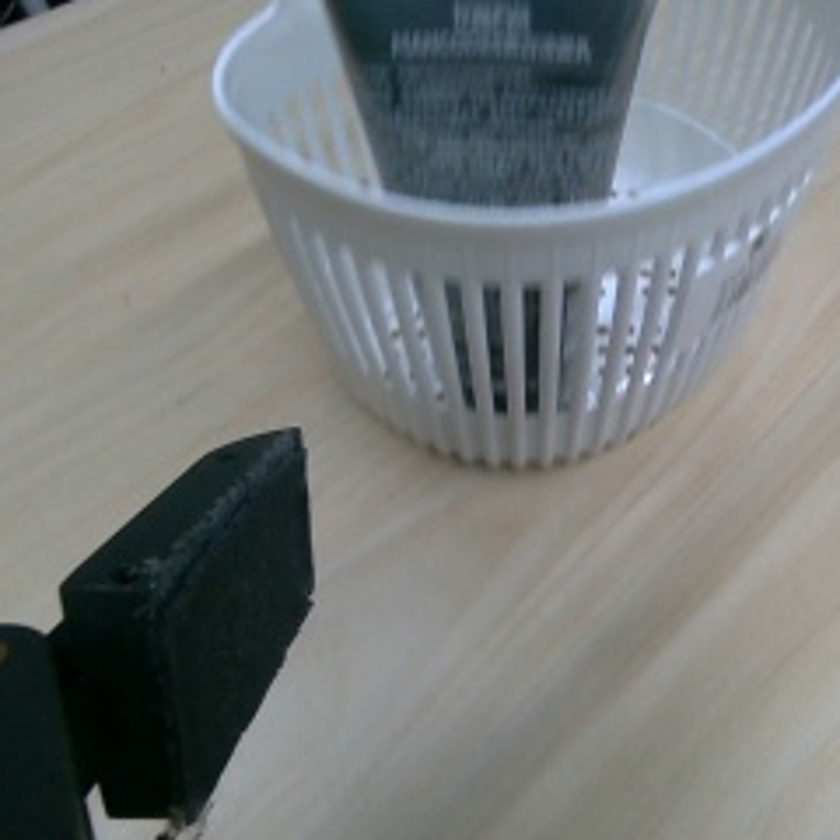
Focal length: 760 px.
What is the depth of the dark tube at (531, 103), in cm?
14.9
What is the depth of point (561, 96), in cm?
13.9
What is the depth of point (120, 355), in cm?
25.0
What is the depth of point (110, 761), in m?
0.07
